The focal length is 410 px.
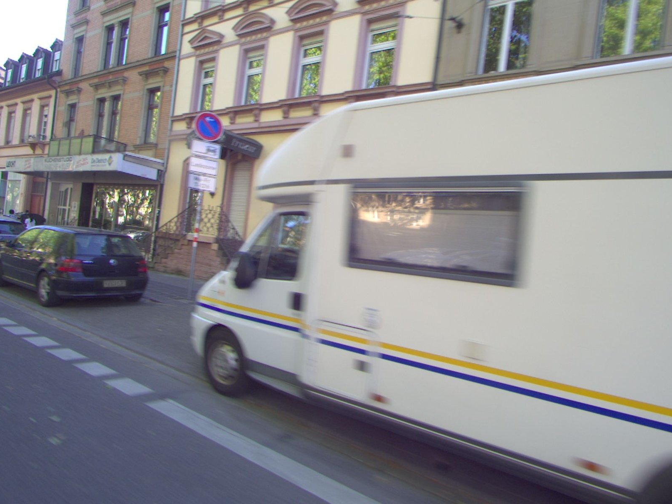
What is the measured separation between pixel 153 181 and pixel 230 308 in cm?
1432

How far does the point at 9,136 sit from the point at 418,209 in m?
32.1

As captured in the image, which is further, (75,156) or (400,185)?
(75,156)

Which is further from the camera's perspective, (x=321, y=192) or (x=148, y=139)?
(x=148, y=139)

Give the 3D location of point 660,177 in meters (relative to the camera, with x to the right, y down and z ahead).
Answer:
(1.69, -0.38, 2.09)

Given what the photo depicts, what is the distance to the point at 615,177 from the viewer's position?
2194 millimetres

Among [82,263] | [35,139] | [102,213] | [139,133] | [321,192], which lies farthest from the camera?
[35,139]

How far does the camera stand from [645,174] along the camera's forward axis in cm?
213

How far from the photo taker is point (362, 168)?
3206 mm

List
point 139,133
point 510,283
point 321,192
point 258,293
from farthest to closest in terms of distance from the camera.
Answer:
point 139,133, point 258,293, point 321,192, point 510,283

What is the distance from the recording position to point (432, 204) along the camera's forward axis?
2.93 meters

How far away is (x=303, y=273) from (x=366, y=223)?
83 centimetres

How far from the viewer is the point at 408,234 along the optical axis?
302cm

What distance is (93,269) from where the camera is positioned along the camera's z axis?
24.9 ft

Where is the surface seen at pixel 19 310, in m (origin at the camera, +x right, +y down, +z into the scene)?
(-5.37, 0.96, 7.29)

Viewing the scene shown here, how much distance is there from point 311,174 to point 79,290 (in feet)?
19.3

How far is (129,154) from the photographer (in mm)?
15327

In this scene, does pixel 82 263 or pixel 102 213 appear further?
pixel 102 213

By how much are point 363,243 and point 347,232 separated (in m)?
0.17

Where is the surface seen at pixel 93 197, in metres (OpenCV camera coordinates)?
(-11.02, -2.39, 19.56)

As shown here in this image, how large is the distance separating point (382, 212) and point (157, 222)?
49.3 ft

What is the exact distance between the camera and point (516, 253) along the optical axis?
8.34 feet

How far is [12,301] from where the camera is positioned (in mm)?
7984
